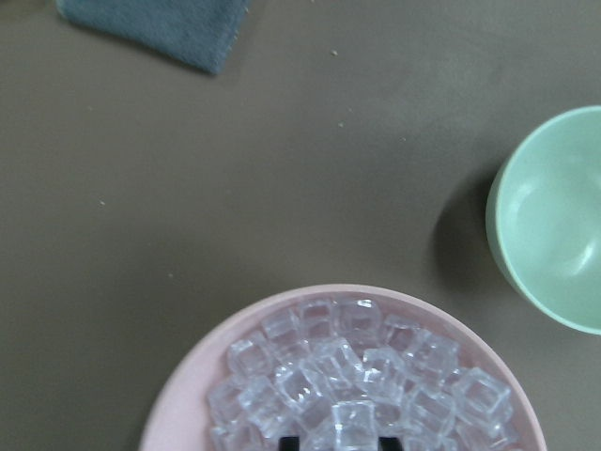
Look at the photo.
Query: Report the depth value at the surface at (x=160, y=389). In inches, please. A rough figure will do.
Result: 12 inches
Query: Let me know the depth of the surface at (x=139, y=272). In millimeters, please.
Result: 307 millimeters
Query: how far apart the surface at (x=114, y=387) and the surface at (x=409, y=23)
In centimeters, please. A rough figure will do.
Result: 34 centimeters
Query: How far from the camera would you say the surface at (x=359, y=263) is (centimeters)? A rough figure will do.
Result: 31 centimeters
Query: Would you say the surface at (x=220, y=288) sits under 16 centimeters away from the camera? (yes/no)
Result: no
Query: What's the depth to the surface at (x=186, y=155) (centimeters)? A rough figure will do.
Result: 31 centimeters
